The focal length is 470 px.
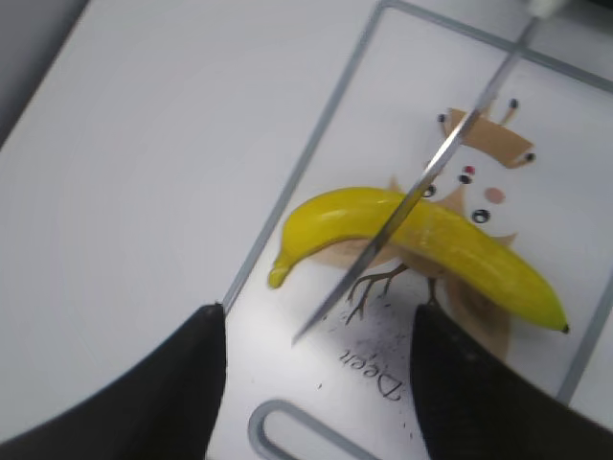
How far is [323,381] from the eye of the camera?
0.319 metres

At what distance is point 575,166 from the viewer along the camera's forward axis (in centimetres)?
32.1

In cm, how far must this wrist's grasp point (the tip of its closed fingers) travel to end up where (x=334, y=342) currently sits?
20.9

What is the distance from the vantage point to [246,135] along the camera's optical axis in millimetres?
355

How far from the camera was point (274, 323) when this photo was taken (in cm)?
32.8

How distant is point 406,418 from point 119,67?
0.335 m

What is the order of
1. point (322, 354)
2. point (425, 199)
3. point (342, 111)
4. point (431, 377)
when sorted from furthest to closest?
point (342, 111), point (322, 354), point (425, 199), point (431, 377)

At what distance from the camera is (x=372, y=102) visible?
13.51 inches

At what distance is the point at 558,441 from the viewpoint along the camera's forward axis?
65 millimetres

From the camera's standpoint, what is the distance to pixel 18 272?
1.183 feet

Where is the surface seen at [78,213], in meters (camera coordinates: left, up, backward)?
(0.177, 0.002, -0.362)

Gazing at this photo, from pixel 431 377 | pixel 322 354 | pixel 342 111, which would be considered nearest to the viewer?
pixel 431 377

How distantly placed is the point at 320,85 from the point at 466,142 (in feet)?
0.375

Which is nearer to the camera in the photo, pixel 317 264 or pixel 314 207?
pixel 314 207

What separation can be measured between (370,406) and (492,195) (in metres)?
0.165

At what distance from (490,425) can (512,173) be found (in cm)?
28.3

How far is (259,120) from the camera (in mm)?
355

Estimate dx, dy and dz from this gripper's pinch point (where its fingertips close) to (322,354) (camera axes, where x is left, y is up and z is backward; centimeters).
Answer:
(-0.7, -6.2, -20.1)

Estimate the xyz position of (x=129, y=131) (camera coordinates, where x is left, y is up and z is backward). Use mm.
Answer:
(139, 65, -366)

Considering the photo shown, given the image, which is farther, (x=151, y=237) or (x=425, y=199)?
(x=151, y=237)

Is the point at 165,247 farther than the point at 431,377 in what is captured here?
Yes

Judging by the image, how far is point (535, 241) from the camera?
317 mm

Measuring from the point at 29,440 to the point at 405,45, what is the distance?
1.113ft

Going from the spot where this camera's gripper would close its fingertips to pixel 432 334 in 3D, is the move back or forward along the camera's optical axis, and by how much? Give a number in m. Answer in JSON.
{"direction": "back", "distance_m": 0.020}

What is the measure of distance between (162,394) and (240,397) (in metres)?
0.265

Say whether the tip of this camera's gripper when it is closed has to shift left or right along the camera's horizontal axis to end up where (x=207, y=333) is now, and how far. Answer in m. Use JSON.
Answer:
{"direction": "left", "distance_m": 0.024}

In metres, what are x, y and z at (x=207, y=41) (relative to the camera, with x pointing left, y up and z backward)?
(0.080, 0.136, -0.369)
